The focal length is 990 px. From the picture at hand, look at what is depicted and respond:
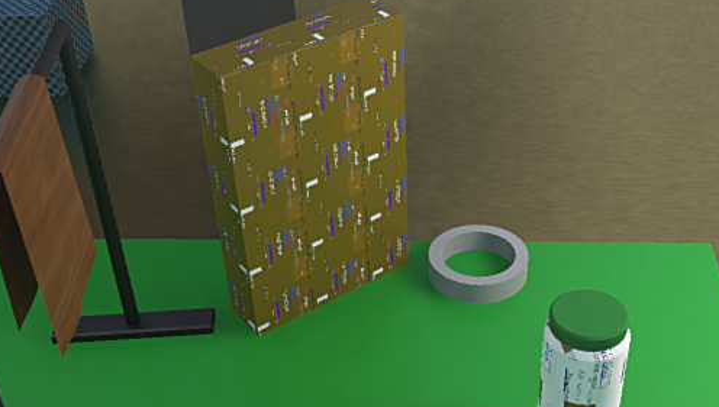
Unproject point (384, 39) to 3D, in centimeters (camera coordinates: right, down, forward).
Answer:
(2.2, -14.5, 89.0)

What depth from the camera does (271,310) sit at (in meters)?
0.959

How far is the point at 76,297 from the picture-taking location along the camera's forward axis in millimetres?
729

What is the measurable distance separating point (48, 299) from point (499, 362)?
1.415ft

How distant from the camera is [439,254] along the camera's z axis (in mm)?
1021

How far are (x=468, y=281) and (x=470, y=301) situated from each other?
23 millimetres

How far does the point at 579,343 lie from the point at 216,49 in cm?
38.5

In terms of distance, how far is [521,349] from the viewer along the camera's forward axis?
3.062 feet

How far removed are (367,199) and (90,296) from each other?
312 mm

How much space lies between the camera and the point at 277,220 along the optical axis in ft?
2.989

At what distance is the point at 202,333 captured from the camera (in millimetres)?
968

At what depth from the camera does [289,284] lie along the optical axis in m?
0.957

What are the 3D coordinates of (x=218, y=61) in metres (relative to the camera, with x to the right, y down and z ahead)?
(-0.117, -0.118, 0.829)

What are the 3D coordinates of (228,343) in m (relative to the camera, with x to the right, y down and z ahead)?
(-0.128, 0.137, 0.958)

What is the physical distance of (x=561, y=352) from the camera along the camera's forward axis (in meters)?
0.737

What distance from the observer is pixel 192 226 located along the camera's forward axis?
2.672m
